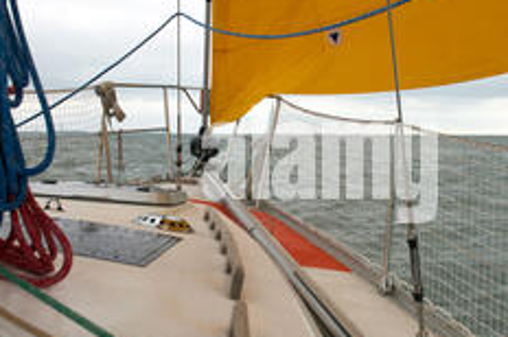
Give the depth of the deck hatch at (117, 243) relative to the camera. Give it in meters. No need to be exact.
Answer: 2.4
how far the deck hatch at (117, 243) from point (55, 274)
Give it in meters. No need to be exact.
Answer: 0.5
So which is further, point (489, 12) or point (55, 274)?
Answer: point (489, 12)
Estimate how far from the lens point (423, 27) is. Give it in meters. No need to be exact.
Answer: 3.4
